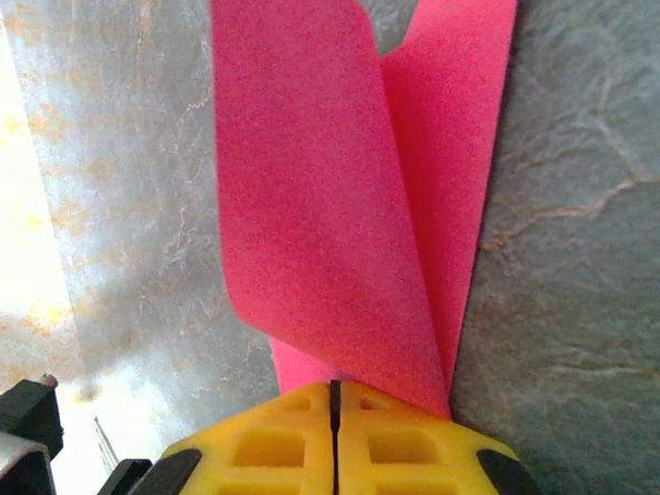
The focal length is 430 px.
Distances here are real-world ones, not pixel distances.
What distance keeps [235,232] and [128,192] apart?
0.18m

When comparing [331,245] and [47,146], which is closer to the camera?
[331,245]

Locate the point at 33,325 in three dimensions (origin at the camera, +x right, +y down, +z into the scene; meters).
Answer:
(-0.437, 0.115, 0.633)

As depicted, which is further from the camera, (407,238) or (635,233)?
(407,238)

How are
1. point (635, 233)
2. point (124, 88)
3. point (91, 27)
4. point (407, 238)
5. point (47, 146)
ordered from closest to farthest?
point (635, 233) → point (407, 238) → point (124, 88) → point (91, 27) → point (47, 146)

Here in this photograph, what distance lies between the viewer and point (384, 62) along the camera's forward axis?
68 millimetres

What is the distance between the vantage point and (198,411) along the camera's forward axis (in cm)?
20.0

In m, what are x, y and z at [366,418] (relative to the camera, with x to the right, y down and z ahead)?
(0.006, 0.029, 0.074)

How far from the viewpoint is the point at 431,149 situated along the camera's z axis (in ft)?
0.21

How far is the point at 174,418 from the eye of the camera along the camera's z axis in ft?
0.79

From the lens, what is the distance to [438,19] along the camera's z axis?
2.31 inches

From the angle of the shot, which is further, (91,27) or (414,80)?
(91,27)

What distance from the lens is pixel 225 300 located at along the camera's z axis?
145 mm

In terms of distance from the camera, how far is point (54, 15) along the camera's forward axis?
0.937 ft

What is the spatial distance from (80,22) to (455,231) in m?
0.26

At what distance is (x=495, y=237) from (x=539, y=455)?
0.03 metres

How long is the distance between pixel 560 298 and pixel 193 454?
0.185 ft

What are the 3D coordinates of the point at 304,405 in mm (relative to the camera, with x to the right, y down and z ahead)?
(-5, 30, 80)

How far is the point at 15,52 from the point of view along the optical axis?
523mm

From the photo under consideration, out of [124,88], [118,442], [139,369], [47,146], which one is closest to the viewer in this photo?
[124,88]

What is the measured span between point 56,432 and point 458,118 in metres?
0.11

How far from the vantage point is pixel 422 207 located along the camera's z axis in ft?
0.22

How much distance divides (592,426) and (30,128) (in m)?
0.70
